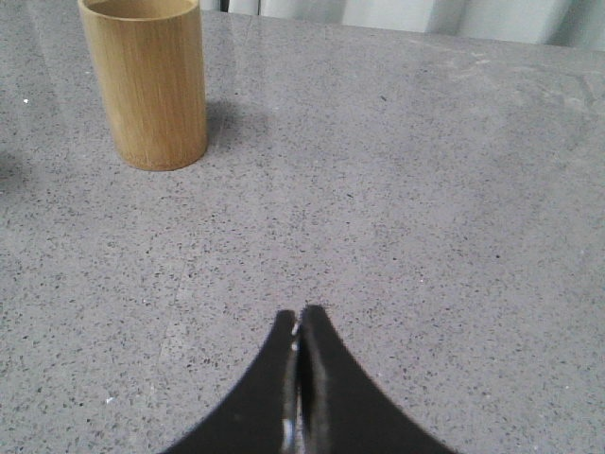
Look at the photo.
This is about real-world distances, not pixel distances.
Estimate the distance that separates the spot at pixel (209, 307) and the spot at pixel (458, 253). 7.5 inches
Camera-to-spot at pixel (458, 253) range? 14.2 inches
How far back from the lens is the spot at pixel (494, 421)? 10.5 inches
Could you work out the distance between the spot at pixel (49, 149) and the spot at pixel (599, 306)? 17.7 inches
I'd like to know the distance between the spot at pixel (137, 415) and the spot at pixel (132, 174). 8.0 inches
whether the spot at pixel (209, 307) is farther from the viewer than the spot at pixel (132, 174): No
